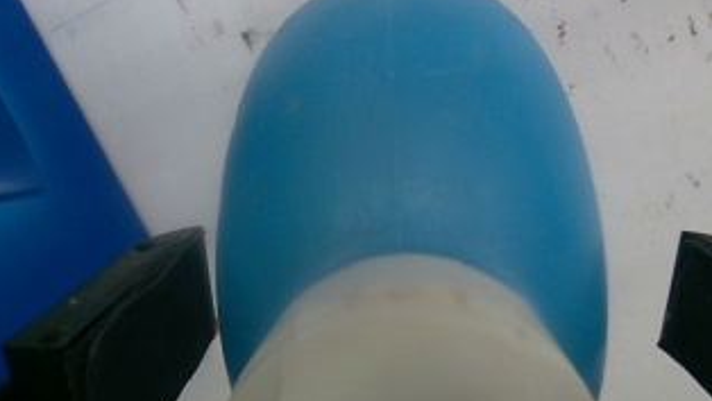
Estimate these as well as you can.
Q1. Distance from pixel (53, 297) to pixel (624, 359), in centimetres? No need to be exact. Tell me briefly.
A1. roughly 24 centimeters

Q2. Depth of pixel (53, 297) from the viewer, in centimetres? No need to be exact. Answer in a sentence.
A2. That's 17 centimeters.

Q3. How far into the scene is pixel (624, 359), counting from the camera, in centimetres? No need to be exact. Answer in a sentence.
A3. It's 23 centimeters away.

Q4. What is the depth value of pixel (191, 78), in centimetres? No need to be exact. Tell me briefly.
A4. Around 22 centimeters.

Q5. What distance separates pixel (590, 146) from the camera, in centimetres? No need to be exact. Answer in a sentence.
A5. The depth is 21 centimeters.

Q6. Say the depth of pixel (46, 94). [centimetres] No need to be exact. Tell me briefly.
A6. Somewhere near 21 centimeters.

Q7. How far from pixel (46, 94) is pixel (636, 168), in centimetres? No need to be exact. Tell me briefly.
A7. Looks like 25 centimeters.

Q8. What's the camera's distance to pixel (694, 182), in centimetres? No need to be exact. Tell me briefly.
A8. Depth: 21 centimeters.

